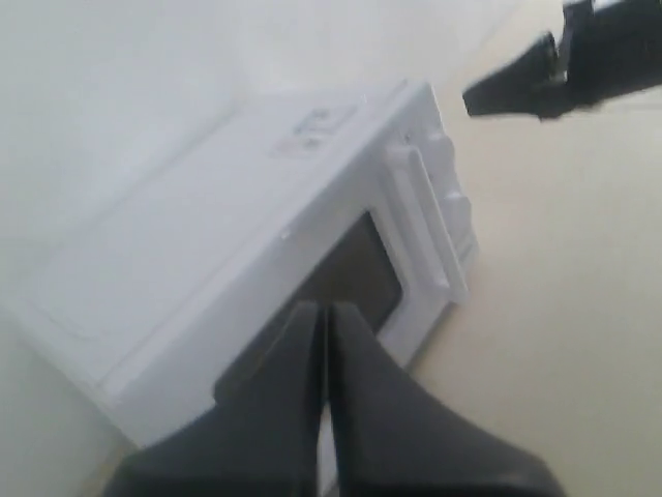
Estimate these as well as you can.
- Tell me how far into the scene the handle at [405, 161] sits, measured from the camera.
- 46.6 cm.
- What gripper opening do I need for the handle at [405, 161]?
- 3.1 cm.
